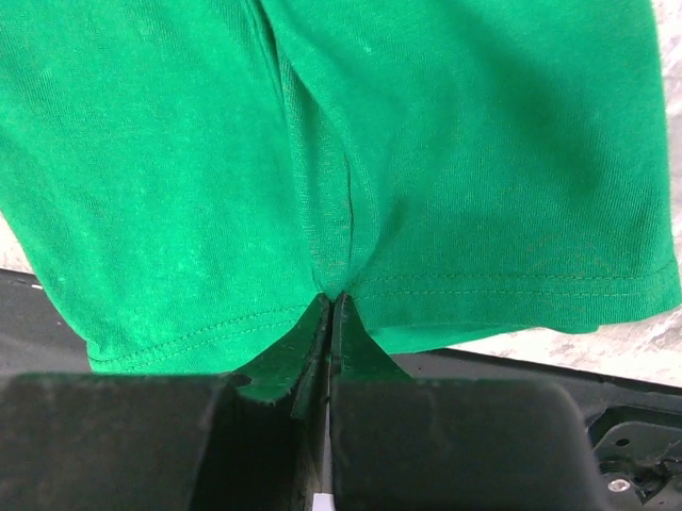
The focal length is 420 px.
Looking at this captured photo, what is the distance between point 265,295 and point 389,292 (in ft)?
0.161

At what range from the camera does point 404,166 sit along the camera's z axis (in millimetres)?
142

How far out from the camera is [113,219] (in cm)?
15.3

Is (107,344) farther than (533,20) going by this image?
Yes

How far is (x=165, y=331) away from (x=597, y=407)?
20.0 centimetres

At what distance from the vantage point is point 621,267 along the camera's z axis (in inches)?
5.80

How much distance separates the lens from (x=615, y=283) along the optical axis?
0.150 m

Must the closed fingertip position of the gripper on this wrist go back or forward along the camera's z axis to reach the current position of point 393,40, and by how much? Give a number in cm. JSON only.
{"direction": "back", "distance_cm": 2.8}

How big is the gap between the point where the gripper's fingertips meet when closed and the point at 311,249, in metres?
0.022

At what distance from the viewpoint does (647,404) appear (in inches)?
7.69

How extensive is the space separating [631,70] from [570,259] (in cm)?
6.2

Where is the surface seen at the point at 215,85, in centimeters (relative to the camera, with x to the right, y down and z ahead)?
(-4.2, -5.3, 13.2)

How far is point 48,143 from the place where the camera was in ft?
0.456

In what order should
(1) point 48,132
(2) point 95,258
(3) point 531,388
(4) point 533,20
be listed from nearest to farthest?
(3) point 531,388 < (4) point 533,20 < (1) point 48,132 < (2) point 95,258

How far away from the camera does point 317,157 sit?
0.140 meters

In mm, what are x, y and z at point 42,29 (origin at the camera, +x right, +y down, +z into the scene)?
(-91, -67, 123)

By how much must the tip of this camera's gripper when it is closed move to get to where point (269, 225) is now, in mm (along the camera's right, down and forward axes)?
(-24, -29, 6)

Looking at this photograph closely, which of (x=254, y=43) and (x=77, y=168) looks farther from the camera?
(x=77, y=168)

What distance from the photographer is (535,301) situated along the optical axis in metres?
0.156

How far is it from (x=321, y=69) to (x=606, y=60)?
0.268 feet

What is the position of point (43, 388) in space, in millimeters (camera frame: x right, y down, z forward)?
(-25, 11, 33)

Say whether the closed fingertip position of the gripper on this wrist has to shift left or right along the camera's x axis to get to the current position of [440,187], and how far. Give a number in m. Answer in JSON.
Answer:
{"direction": "right", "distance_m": 0.037}

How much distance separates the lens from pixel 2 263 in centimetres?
17.1

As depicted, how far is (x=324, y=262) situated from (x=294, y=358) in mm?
69

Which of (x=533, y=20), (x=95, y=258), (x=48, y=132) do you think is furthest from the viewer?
(x=95, y=258)

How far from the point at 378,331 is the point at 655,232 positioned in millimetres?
103

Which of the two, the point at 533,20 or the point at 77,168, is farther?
the point at 77,168
